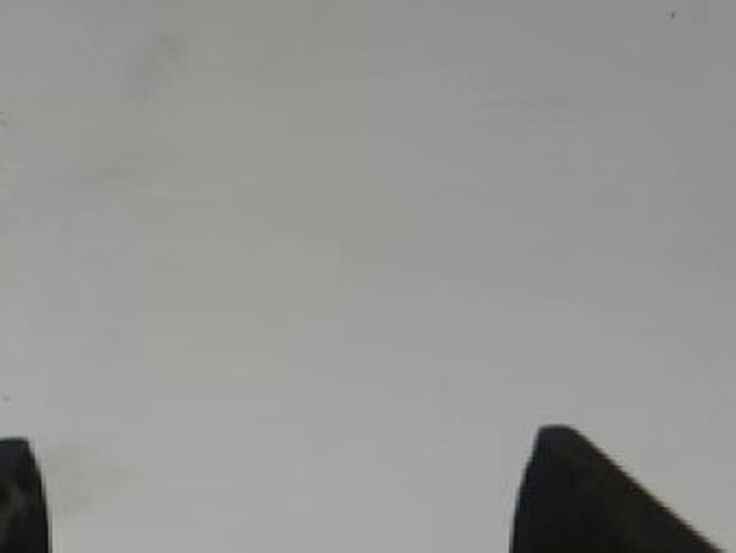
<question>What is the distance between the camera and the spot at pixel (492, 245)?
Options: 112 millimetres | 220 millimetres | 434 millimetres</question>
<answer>434 millimetres</answer>
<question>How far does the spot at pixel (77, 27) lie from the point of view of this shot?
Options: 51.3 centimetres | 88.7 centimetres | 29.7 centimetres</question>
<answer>51.3 centimetres</answer>
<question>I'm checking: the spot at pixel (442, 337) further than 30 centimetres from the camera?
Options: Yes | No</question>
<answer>Yes</answer>
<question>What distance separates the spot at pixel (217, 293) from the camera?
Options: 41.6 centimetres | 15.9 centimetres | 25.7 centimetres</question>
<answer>41.6 centimetres</answer>
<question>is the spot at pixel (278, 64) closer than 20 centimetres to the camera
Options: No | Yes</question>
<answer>No</answer>
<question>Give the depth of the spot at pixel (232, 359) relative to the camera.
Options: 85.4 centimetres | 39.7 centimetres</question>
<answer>39.7 centimetres</answer>
